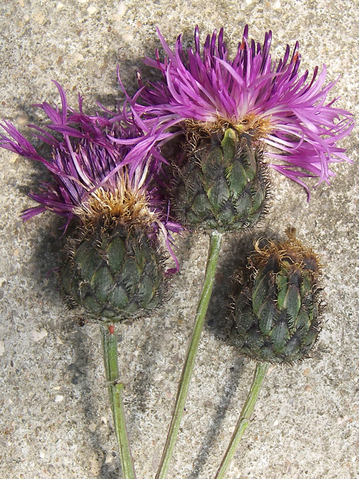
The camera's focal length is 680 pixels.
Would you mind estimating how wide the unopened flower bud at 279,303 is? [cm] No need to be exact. 2 centimetres
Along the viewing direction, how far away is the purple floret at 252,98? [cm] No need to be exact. 15 centimetres
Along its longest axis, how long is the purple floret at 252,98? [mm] 47 millimetres
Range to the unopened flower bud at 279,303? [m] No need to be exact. 0.15 metres
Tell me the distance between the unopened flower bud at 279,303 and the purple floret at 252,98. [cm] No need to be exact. 4 centimetres
